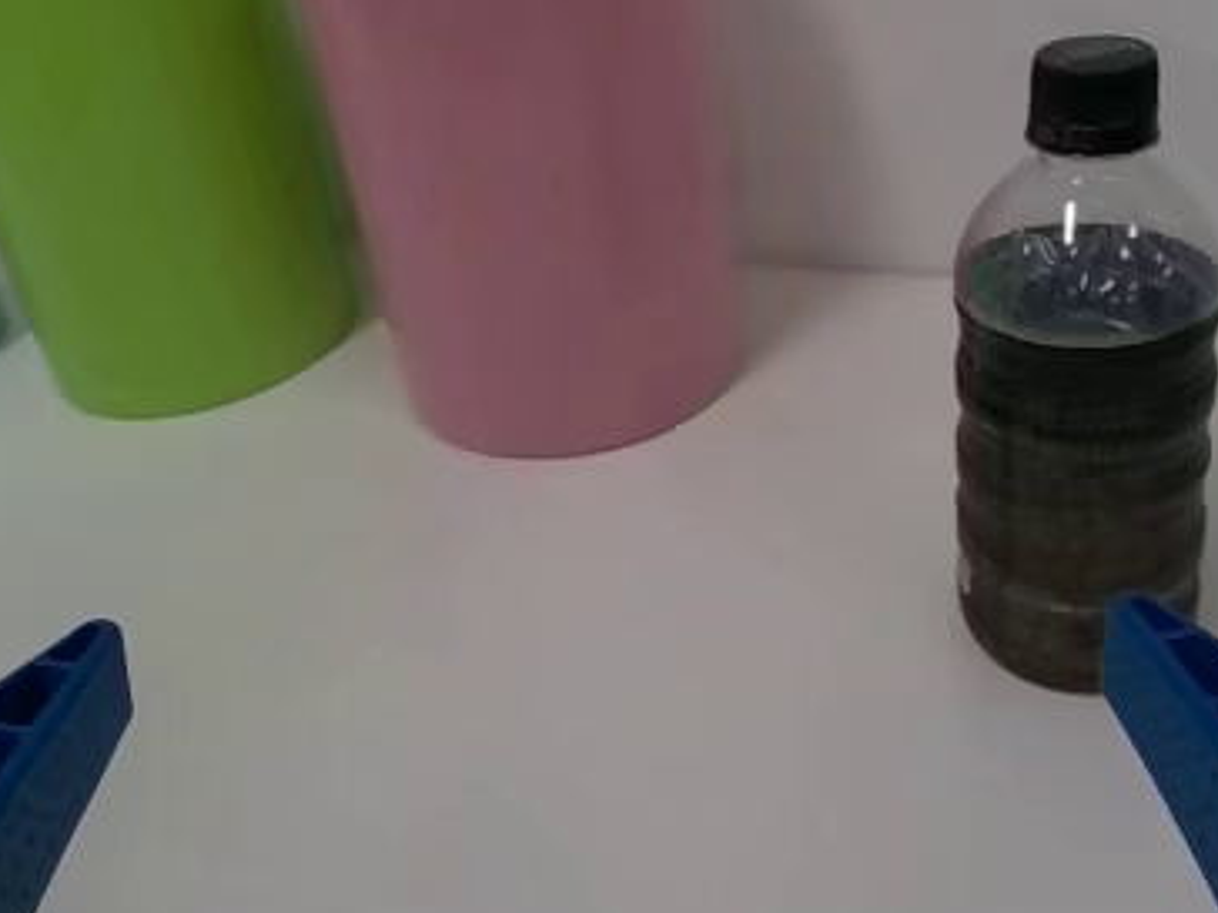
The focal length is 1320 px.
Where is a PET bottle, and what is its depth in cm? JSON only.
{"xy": [1085, 416], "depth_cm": 33.3}
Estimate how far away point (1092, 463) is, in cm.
33.9
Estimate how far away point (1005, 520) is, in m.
0.364
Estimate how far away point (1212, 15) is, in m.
0.512
